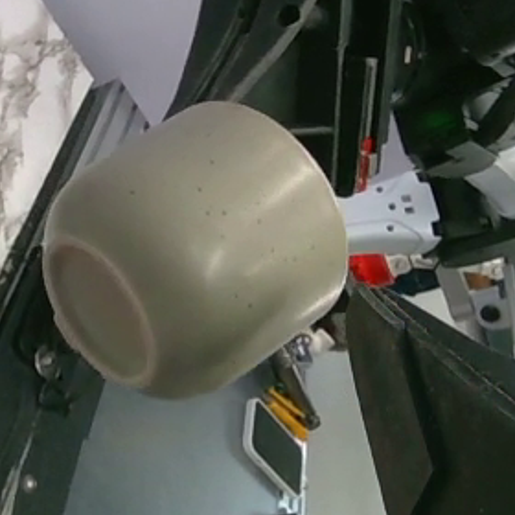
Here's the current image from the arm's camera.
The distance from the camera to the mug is 14.8 centimeters.
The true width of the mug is 7.4 centimeters.
